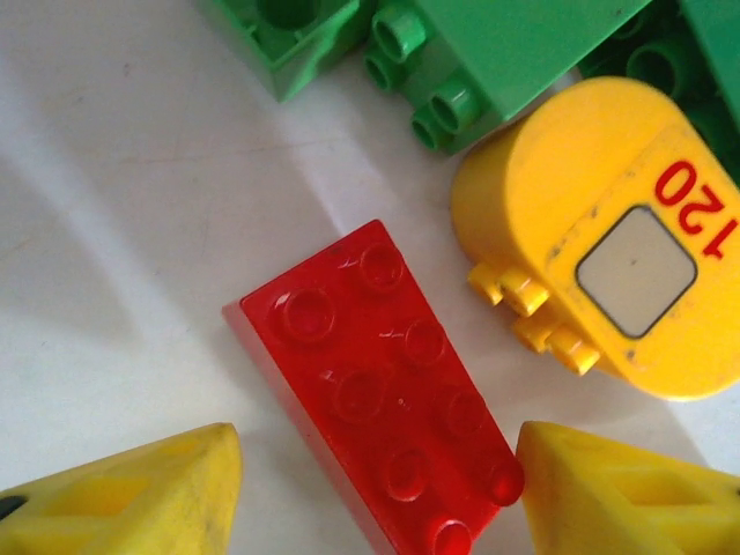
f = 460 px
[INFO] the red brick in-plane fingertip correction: Right: 0.001 metres, up: 0.018 metres.
